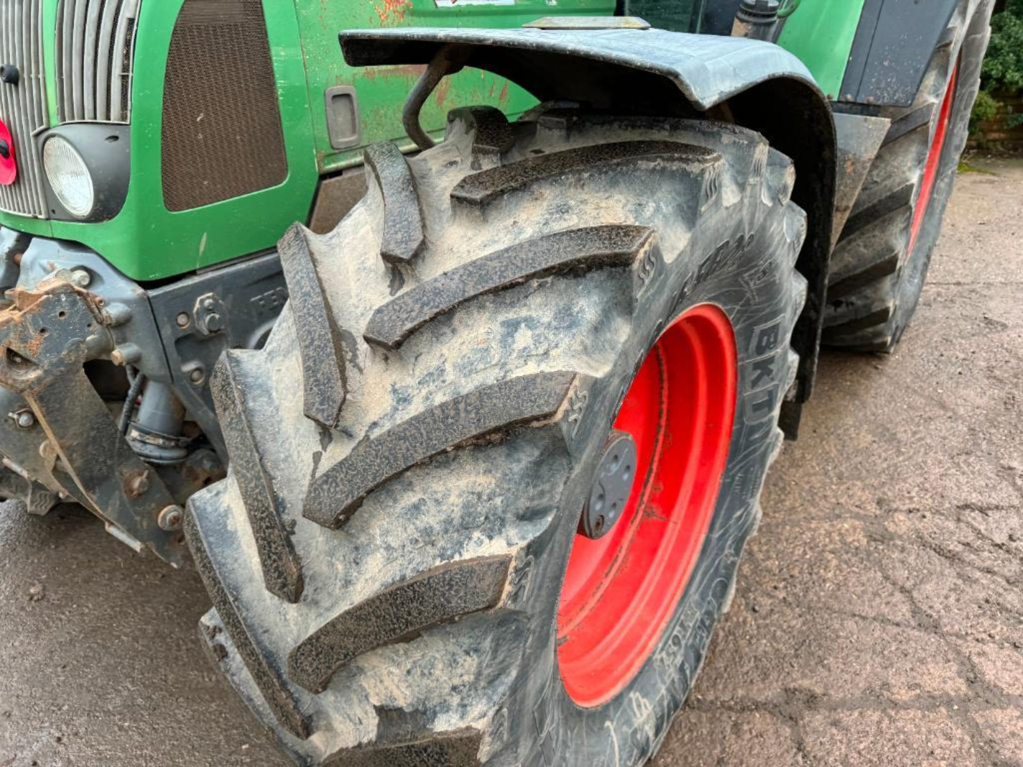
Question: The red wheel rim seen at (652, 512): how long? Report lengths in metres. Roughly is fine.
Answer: About 0.8 meters.

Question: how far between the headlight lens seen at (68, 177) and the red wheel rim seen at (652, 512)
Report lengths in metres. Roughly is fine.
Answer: About 1.3 meters.

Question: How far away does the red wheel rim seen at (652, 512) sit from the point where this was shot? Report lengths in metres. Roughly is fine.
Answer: About 2.6 meters.

